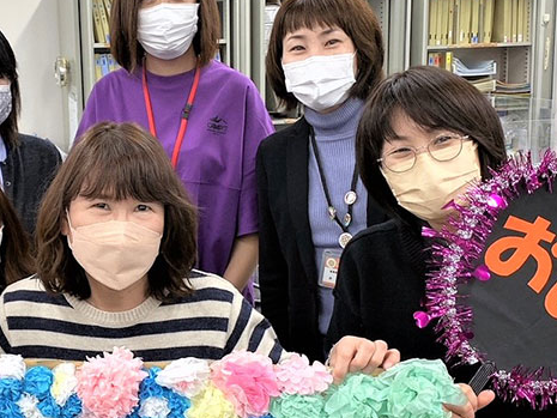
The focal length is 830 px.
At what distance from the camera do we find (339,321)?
1.63 metres

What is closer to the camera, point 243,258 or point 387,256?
point 387,256

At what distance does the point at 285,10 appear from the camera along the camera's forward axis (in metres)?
2.06

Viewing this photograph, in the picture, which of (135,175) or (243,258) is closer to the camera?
(135,175)

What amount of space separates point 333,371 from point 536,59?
4.90m

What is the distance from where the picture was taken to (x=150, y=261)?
1.45m

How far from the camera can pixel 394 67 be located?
5.45 m

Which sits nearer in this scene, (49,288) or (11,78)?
(49,288)

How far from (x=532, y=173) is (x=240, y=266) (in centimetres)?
119

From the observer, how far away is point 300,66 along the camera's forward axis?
1989 mm

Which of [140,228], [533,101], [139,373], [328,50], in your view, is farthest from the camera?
[533,101]

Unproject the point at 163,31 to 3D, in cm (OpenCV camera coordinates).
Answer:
(-30, -46, 215)

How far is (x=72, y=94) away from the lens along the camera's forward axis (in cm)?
474

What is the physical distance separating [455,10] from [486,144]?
418 centimetres

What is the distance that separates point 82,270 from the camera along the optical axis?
59.7 inches

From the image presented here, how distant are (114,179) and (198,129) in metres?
0.77

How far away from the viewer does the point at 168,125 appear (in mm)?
2214

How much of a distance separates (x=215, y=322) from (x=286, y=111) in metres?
0.98

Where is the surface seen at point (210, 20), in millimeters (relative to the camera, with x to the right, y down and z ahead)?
(-187, -511, 2244)

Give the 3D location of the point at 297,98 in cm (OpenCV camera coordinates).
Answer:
(4, -27, 205)

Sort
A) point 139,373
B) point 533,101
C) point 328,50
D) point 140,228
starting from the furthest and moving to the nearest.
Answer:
point 533,101 → point 328,50 → point 140,228 → point 139,373

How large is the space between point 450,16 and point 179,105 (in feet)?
11.7

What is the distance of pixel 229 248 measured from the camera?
224 cm
